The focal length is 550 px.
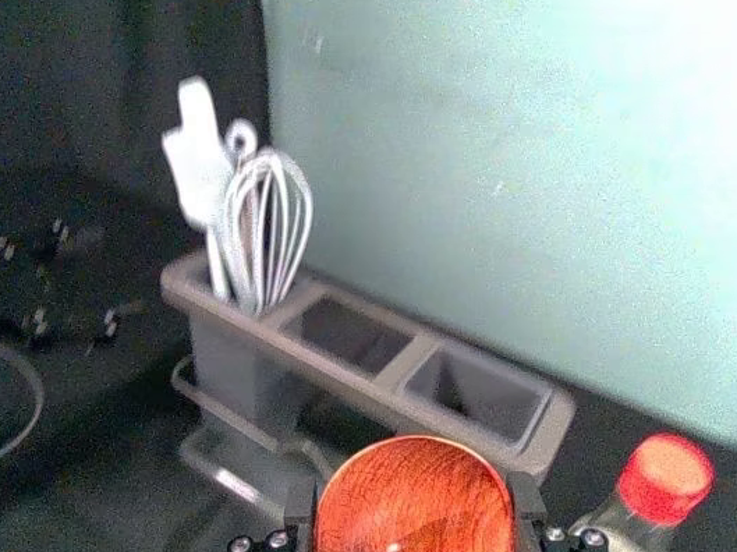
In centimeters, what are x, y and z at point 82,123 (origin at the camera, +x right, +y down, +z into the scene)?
(-40.8, -21.8, 79.0)

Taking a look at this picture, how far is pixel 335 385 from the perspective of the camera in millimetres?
272

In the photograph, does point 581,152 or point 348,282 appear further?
point 348,282

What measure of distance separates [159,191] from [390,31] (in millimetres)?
445

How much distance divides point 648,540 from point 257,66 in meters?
0.806

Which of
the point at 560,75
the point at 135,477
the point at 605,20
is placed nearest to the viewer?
the point at 135,477

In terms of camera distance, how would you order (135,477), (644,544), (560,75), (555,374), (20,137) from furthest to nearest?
(20,137)
(560,75)
(555,374)
(135,477)
(644,544)

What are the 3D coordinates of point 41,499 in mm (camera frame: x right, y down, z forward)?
(-224, 153, 369)

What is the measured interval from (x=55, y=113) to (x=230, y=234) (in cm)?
61.6

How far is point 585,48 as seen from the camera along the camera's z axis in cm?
65.3

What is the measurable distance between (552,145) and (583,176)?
0.057 metres

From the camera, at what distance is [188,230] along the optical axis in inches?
27.14

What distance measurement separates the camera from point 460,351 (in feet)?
0.953

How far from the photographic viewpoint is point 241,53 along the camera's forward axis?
835 millimetres

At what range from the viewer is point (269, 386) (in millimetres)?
338

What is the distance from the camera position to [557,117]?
70.3 cm

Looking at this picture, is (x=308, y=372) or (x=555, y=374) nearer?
(x=308, y=372)

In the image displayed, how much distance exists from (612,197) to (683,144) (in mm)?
101

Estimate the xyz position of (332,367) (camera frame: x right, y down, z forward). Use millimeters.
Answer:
(-18, 45, 272)

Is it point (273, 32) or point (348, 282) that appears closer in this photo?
point (273, 32)

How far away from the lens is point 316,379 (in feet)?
0.912

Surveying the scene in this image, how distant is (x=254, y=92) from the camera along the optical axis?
863mm
